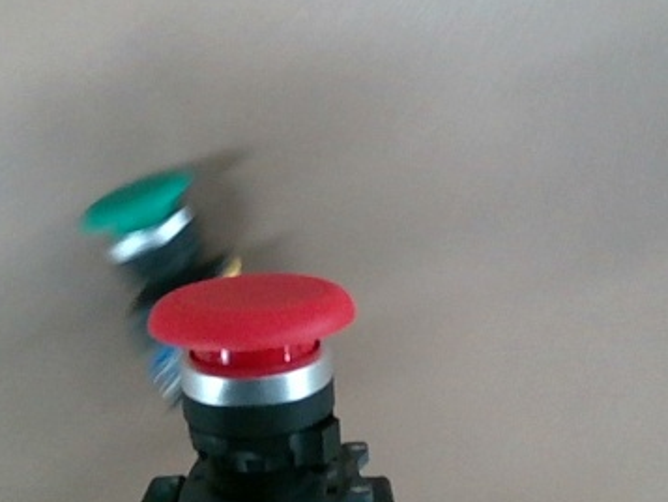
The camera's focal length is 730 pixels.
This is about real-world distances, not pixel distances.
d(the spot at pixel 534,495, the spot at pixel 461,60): 18.7 cm
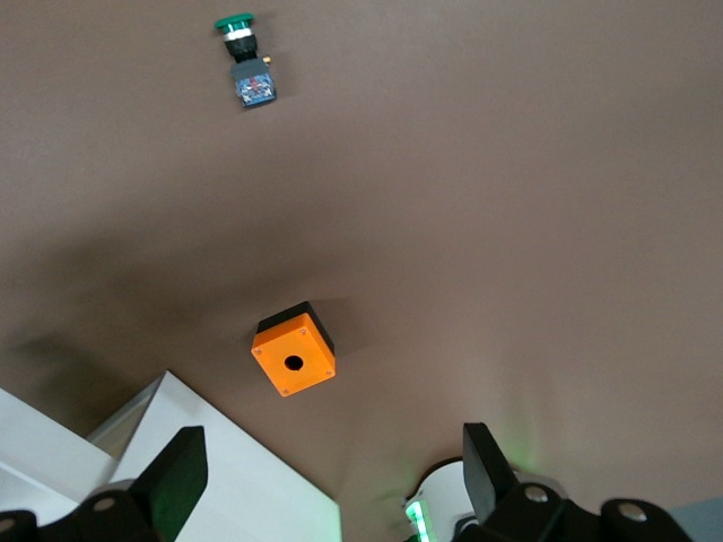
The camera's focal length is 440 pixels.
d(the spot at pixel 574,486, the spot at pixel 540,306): 37.0 cm
